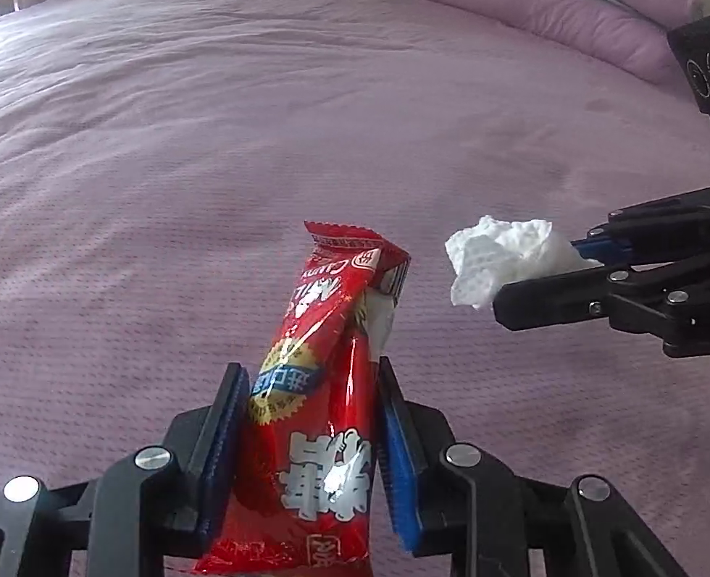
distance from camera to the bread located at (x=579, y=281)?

Not in the image

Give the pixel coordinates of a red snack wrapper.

(x=312, y=418)

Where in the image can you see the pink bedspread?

(x=87, y=158)

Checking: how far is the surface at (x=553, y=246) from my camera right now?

Roughly 15.5 centimetres

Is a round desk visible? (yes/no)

No

